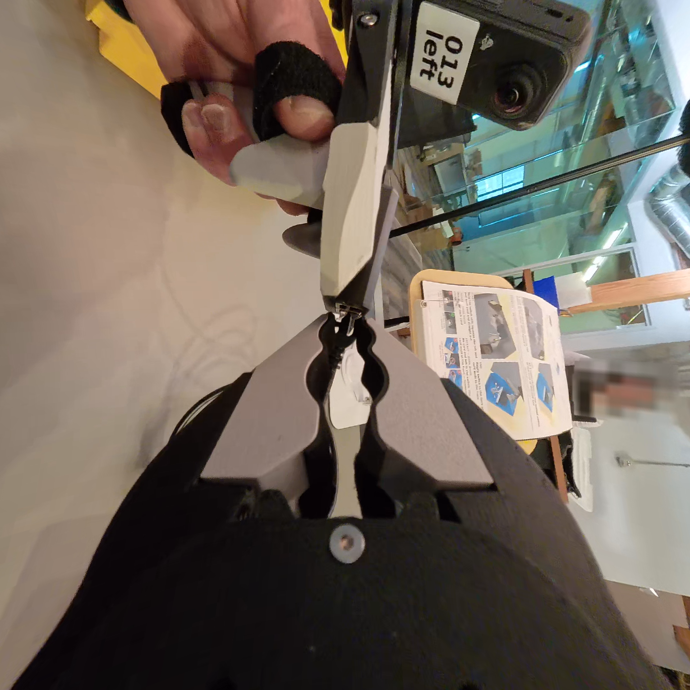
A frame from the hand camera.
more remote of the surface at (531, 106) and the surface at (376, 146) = The surface at (531, 106)
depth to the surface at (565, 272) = 4.248 m
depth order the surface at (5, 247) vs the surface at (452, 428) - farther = The surface at (5, 247)
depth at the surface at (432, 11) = 0.135 m
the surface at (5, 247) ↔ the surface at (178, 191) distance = 0.164 m
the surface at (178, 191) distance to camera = 0.315 m
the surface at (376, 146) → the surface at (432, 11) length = 0.102 m
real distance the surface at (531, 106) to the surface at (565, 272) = 5.249 m
